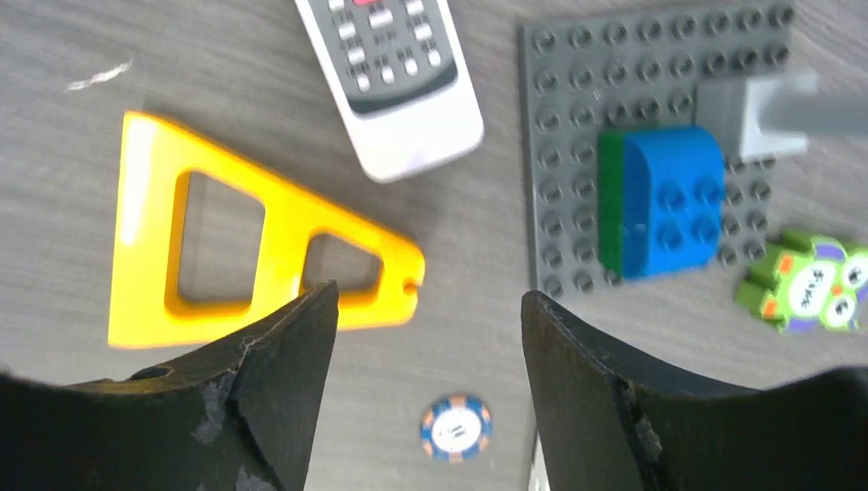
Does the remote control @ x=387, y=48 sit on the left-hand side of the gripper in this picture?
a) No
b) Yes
b
